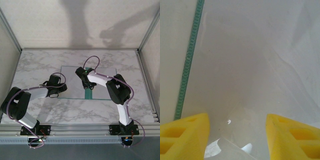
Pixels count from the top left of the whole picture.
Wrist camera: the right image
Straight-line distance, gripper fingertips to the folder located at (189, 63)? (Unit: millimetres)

Approximately 52 millimetres.

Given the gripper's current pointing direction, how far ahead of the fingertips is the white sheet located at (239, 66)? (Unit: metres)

The white sheet located at (239, 66) is 0.025 metres ahead.

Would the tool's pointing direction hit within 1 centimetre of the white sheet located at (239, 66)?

no

